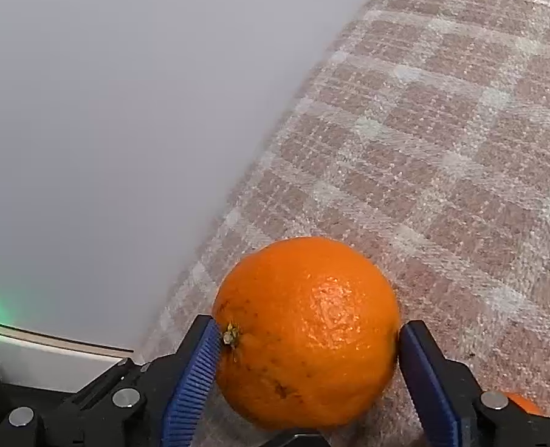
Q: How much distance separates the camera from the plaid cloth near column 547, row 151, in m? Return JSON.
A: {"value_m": 0.118}
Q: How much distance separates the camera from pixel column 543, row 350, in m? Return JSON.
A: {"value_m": 0.099}
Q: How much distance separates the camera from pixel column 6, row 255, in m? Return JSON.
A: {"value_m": 0.173}
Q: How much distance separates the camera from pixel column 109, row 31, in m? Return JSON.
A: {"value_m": 0.157}
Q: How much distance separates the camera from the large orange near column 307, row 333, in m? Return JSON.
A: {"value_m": 0.106}
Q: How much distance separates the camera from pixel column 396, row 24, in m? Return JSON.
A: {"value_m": 0.189}
